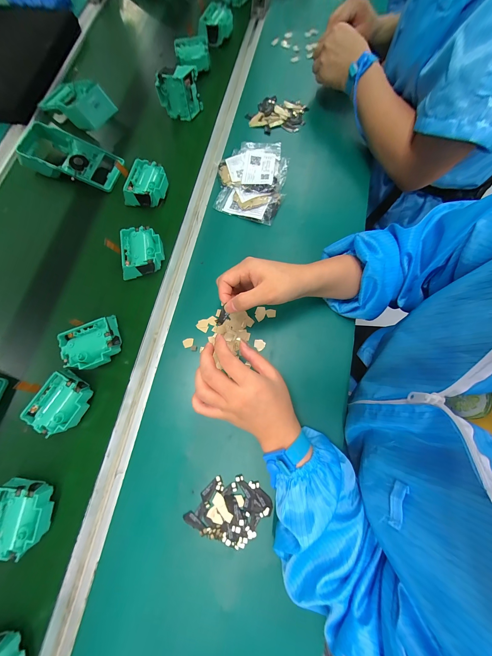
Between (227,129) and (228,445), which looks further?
(227,129)

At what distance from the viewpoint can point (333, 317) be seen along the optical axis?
1.291 ft

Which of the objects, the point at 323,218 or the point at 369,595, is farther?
the point at 323,218

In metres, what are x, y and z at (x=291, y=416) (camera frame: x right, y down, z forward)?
(0.056, 0.109, 0.281)

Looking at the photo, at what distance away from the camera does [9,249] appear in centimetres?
48.8

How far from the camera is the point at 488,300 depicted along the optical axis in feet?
0.704

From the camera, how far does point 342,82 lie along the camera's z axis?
0.464 metres

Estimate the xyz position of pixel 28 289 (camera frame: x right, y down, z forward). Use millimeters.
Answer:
(-475, -82, 517)

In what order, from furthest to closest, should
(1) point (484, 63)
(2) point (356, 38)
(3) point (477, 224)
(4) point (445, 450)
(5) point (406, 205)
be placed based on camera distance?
(5) point (406, 205) → (2) point (356, 38) → (1) point (484, 63) → (3) point (477, 224) → (4) point (445, 450)

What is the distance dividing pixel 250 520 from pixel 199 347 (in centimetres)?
25.3

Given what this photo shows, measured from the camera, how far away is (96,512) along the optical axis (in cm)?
32.2

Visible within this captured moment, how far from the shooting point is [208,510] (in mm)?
315

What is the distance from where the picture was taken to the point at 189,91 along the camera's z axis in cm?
47.7

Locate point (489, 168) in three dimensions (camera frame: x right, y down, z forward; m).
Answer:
(0.481, -0.313, 0.460)

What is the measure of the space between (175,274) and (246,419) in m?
0.281

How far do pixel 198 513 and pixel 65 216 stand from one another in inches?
24.03

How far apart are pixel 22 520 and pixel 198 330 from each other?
33.0 cm

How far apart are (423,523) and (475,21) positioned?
1.847ft

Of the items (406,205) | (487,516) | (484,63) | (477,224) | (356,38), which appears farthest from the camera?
(406,205)

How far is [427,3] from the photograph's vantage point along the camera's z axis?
36.6 centimetres

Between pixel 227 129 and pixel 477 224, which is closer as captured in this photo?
pixel 477 224

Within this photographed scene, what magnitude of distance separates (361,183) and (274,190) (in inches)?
8.09

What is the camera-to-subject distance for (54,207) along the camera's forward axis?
0.491m
